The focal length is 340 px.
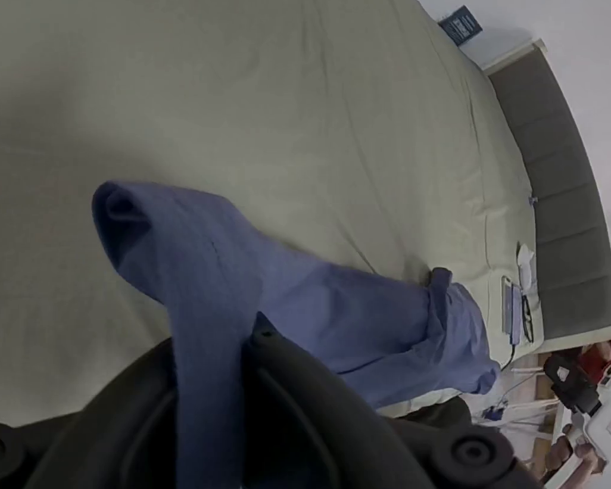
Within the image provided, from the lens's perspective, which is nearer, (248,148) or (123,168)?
(123,168)

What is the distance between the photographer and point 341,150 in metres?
0.405

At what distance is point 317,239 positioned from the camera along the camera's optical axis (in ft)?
1.157

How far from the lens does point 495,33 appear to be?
3.732ft

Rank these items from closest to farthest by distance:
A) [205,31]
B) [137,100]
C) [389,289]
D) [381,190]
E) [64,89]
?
[64,89] < [137,100] < [205,31] < [389,289] < [381,190]

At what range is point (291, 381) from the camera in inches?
3.12

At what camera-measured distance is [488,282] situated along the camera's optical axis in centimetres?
71.1

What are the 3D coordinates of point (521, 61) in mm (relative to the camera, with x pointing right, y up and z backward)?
(993, 704, -1160)

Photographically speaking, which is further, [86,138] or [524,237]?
[524,237]

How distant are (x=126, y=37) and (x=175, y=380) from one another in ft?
0.939

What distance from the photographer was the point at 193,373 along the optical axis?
8.4cm

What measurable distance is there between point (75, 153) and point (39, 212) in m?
0.051

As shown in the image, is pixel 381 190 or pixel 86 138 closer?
pixel 86 138

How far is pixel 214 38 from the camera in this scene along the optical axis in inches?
11.61

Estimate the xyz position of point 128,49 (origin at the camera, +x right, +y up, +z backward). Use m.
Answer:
(-0.149, 0.165, -0.228)

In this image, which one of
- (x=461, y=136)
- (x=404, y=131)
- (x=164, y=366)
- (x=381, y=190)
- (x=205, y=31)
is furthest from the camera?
(x=461, y=136)

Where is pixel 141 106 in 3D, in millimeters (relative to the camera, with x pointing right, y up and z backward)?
(-131, 109, -234)

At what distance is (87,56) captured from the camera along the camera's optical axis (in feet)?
0.660

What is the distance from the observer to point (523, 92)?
1.148 m

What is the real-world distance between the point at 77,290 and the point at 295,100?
11.79 inches

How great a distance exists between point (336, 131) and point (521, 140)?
113.0cm

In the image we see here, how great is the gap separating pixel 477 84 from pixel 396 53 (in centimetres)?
66.8

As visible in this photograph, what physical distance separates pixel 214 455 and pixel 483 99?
1294 millimetres
